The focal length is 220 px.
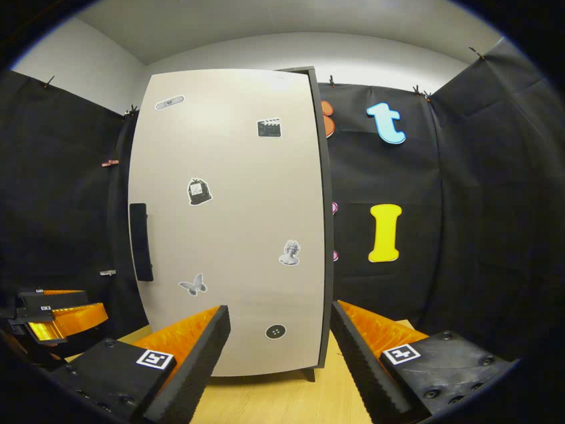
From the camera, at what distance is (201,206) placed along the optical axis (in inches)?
13.12

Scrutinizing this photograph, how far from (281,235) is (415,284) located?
916 mm

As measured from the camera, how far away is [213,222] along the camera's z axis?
337 millimetres

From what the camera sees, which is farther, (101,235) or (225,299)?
(101,235)

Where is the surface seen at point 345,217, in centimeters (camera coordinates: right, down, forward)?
(27.6, 3.0, 89.8)

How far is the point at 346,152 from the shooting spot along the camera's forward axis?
2.951 ft

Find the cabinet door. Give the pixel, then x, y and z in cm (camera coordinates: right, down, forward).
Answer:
[232,218], at (-8.2, 1.3, 34.4)

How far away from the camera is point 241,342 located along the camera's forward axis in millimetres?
336

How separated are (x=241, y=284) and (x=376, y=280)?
2.563ft

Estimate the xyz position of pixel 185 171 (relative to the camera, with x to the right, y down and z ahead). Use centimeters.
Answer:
(-16.5, -7.8, 32.9)

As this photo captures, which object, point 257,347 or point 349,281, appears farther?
point 349,281

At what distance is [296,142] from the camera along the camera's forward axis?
37.4 centimetres

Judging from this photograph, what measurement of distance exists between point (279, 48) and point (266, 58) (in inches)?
7.32

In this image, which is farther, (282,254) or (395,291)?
(395,291)

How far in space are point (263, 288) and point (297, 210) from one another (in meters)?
0.168

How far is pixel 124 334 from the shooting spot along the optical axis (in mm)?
831

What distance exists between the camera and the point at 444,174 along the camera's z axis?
32.58 inches

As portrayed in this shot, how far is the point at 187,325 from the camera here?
4.23 inches
